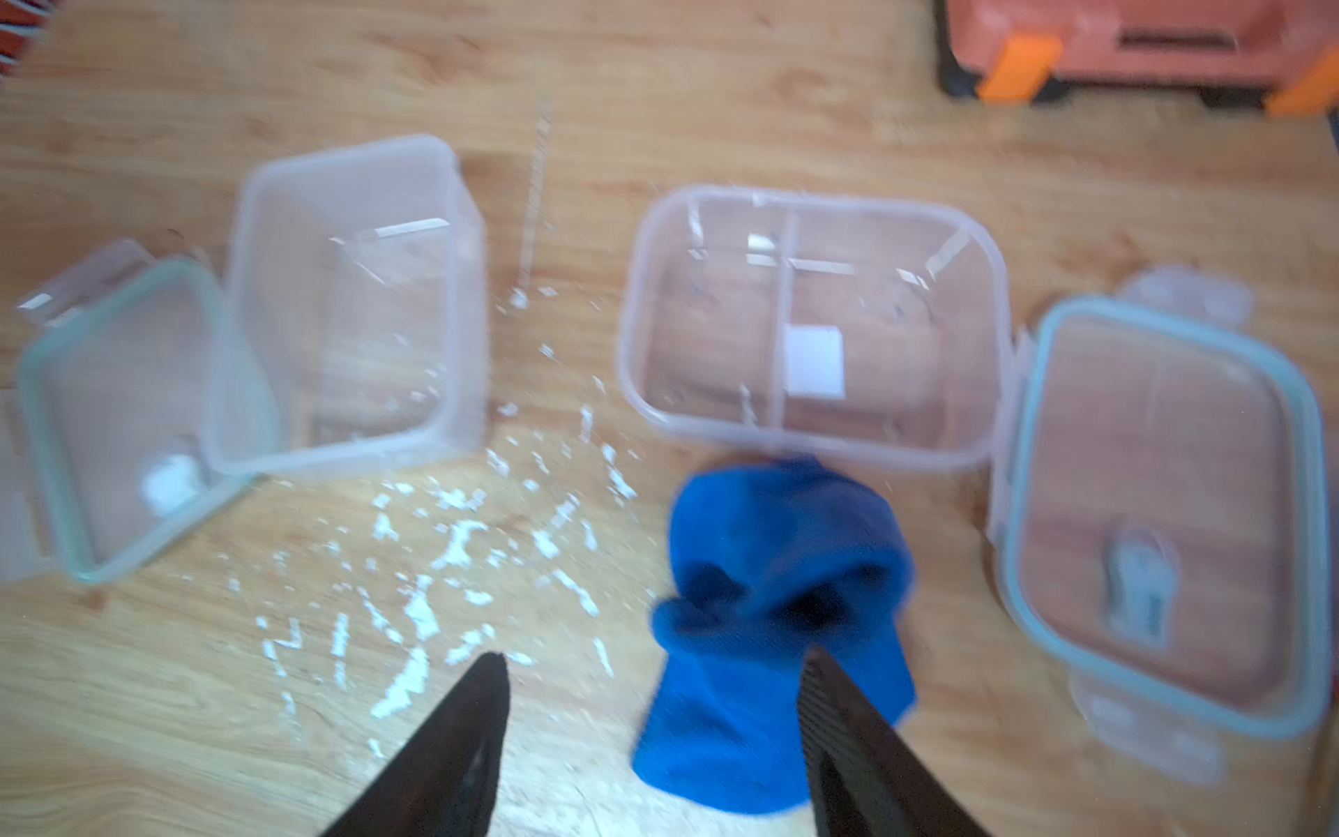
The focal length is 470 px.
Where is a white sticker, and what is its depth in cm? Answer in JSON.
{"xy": [816, 364], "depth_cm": 30.2}
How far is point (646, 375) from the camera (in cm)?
30.7
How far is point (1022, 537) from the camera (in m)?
0.261
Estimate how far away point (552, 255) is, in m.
0.341
